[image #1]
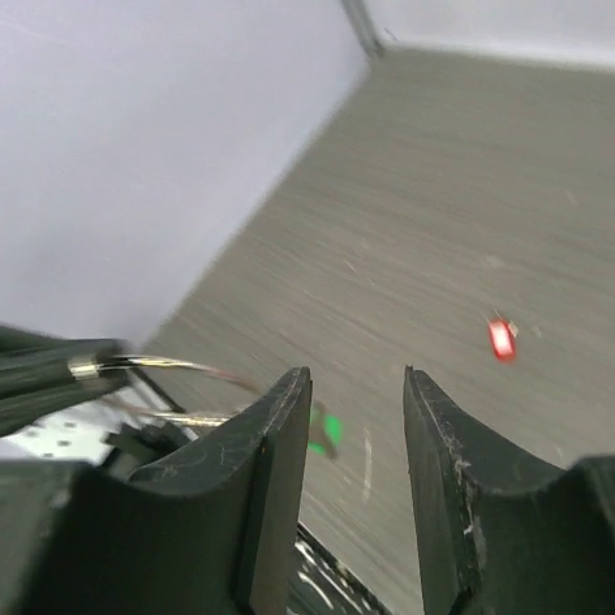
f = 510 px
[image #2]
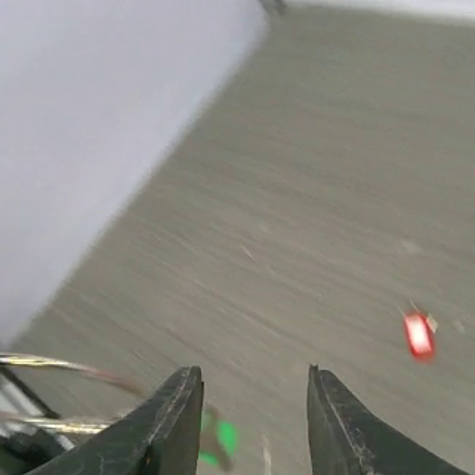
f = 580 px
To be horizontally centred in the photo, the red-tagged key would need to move left.
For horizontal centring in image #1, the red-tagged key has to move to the left.
